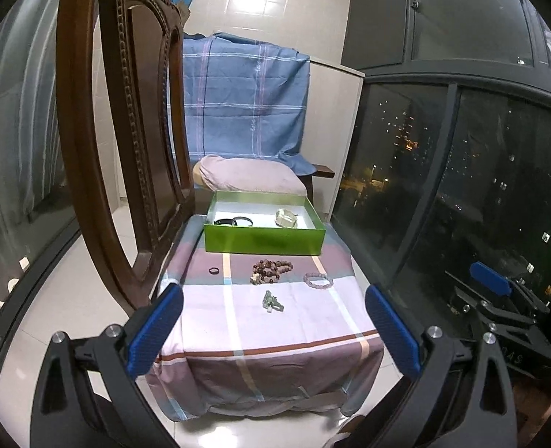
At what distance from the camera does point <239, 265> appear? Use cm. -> roughly 47.2 centimetres
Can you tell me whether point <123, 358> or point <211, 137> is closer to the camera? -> point <123, 358>
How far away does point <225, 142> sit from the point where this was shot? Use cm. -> roughly 119.2 centimetres
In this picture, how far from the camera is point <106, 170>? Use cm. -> roughly 111.1 centimetres
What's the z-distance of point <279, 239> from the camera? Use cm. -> roughly 50.2 centimetres
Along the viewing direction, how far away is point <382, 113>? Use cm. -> roughly 108.2 centimetres
